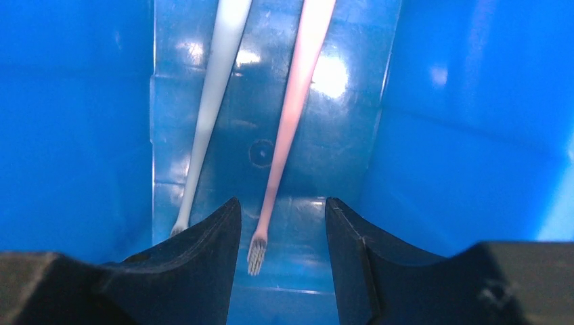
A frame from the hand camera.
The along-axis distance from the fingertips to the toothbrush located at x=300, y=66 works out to 5.1cm.
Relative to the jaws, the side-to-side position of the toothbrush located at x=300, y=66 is 1.5cm to the right.
